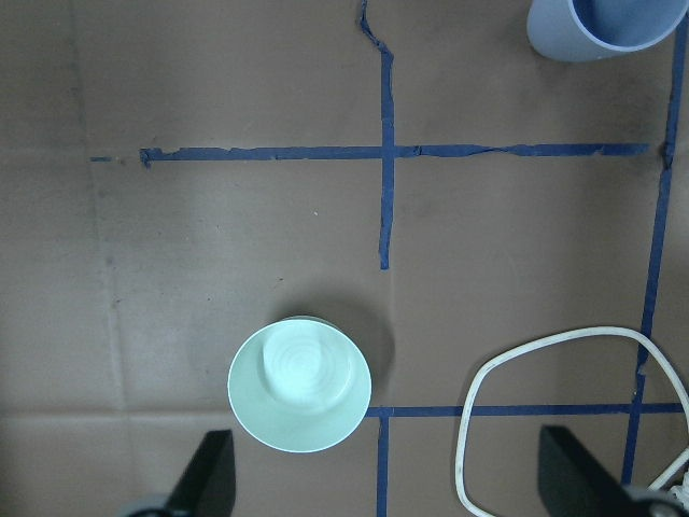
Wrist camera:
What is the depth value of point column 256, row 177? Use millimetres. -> Approximately 421 mm.
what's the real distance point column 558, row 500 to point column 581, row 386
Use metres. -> Straight line: 0.372 m.
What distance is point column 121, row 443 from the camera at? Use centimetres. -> Looks like 47.3 cm.
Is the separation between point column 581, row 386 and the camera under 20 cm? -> no
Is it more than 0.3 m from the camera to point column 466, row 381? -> yes
